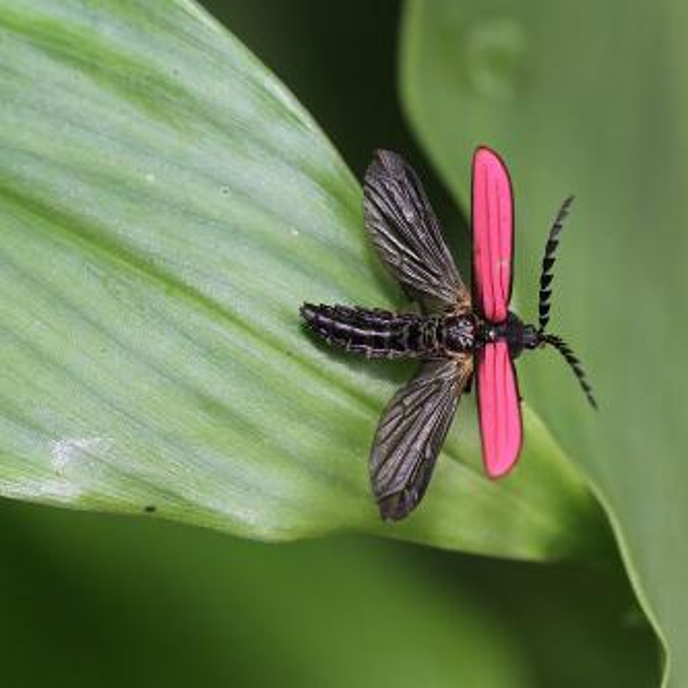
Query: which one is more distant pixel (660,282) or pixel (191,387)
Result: pixel (660,282)
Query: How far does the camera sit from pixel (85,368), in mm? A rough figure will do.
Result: 74
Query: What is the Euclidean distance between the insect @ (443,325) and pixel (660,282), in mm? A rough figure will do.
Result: 25
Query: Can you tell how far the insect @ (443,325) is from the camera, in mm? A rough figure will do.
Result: 81
